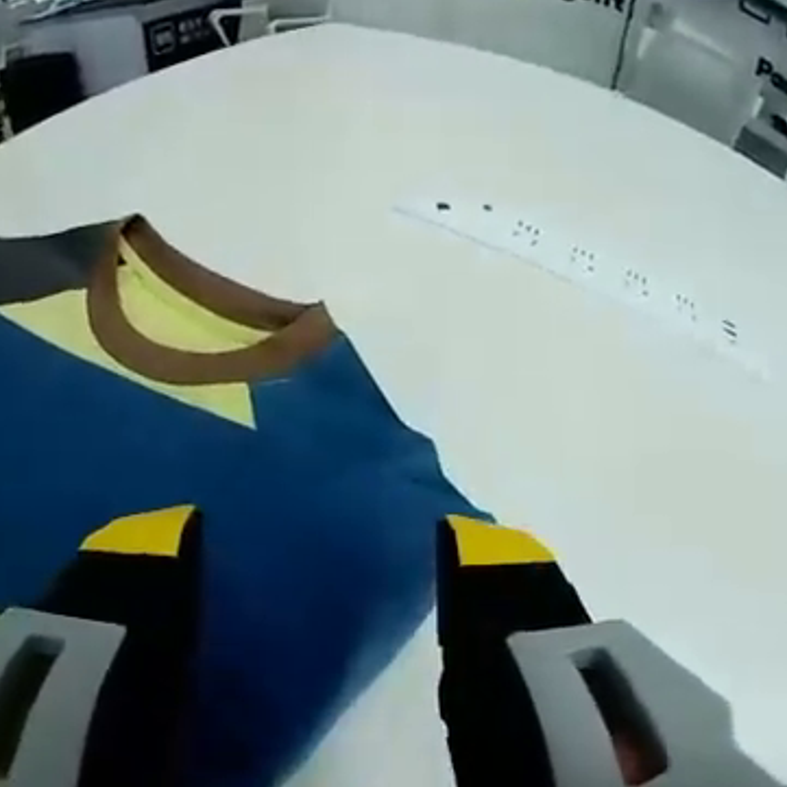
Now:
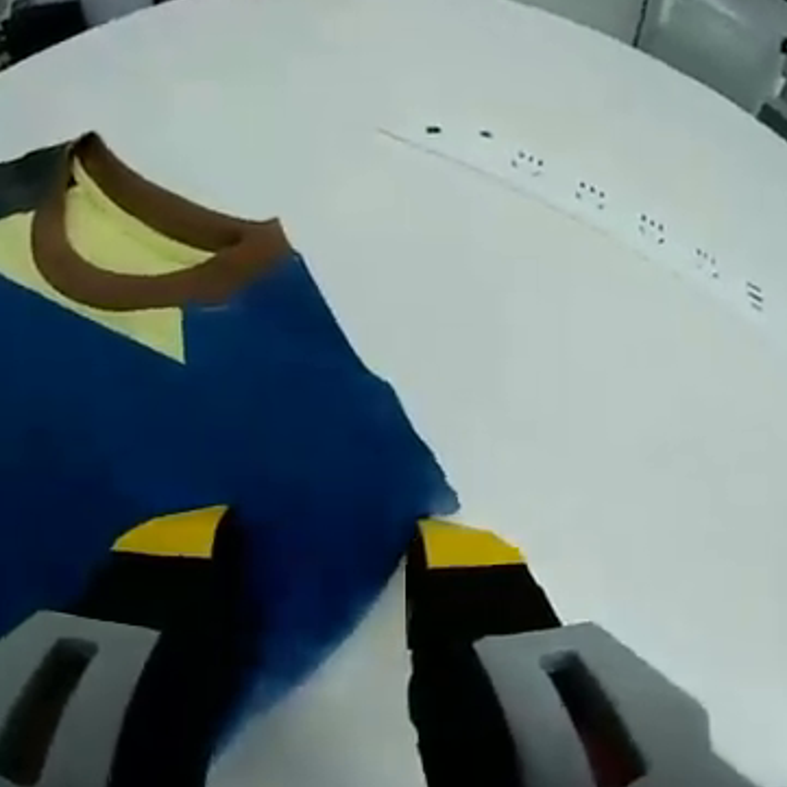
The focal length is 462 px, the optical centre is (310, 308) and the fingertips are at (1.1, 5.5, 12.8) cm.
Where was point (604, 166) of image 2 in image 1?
[598, 228]
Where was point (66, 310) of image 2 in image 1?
[131, 382]
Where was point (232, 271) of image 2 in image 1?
[288, 349]
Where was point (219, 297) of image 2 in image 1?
[279, 373]
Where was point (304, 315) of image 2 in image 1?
[356, 390]
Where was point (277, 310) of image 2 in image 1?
[333, 385]
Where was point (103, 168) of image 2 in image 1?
[151, 249]
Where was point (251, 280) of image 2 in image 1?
[307, 358]
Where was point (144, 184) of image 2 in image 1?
[193, 265]
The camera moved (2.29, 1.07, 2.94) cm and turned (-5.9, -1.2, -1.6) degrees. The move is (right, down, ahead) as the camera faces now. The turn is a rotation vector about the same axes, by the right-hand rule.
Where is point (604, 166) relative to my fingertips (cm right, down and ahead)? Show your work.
In image 1: (598, 228)
Lens distortion: too large to triangulate
Depth by eye ~ 24.8 cm
Right of the camera ~ 19.3 cm
Down from the camera ~ -9.3 cm
Offset = (right, down, depth) - fingertips = (19.3, -9.3, 24.8) - (1.1, 5.5, 12.8) = (18.2, -14.8, 12.0) cm
Would the fingertips close on that exact spot? no
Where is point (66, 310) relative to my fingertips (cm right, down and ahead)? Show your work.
In image 1: (131, 382)
Lens distortion: too large to triangulate
Depth by eye ~ 16.3 cm
Right of the camera ~ -9.6 cm
Down from the camera ~ 0.1 cm
Offset = (right, down, depth) - fingertips = (-9.6, 0.1, 16.3) - (1.1, 5.5, 12.8) = (-10.7, -5.4, 3.5) cm
Would the fingertips close on that exact spot? no
